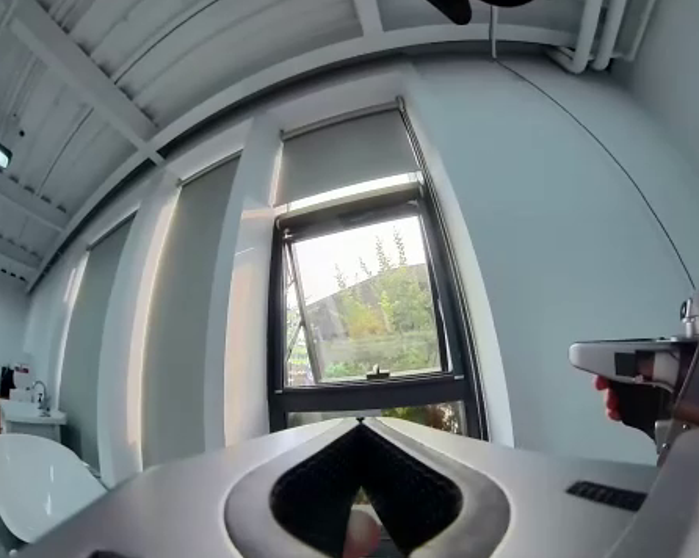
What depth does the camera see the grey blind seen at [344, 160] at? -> Around 116.6 cm.
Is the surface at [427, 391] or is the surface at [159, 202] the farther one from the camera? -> Probably the surface at [159, 202].
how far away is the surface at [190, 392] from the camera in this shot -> That's 93.6 cm.
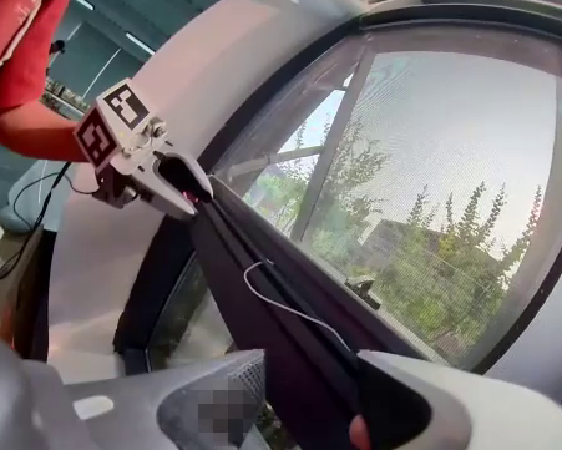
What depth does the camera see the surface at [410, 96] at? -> Around 41.7 cm.
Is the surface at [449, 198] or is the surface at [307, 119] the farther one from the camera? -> Probably the surface at [307, 119].
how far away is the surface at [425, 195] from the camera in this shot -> That's 37.3 cm.
